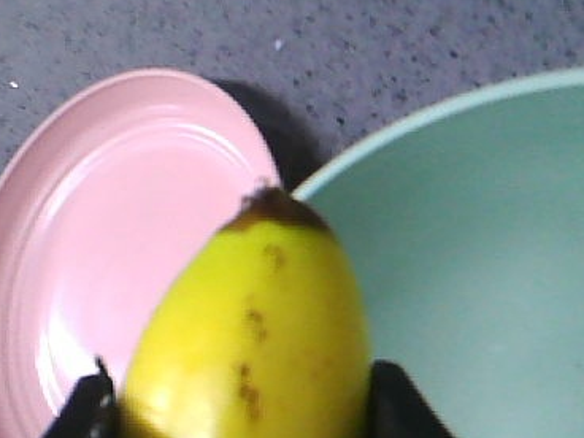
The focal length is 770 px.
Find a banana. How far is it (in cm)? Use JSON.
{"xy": [243, 395], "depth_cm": 9.3}
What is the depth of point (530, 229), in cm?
19.9
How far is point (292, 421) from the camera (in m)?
0.09
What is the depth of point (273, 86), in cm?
34.0
